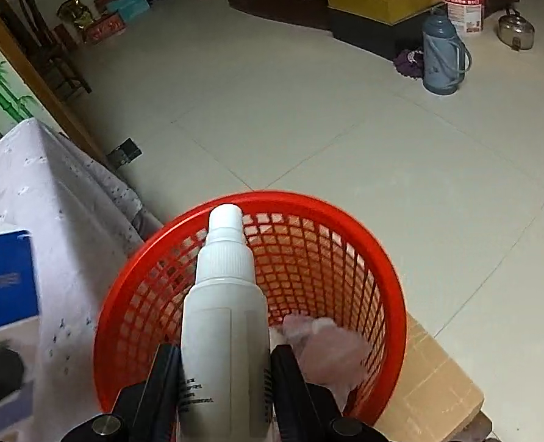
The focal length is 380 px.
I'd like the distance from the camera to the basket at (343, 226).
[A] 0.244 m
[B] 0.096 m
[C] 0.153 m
A
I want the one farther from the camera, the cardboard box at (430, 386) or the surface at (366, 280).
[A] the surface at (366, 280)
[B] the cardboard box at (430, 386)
B
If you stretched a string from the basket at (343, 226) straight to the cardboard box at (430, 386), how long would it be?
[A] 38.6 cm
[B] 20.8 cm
B
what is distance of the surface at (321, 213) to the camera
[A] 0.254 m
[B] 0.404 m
A
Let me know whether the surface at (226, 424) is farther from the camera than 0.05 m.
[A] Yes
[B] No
A
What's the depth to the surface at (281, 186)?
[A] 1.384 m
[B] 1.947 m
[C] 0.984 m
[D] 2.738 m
A
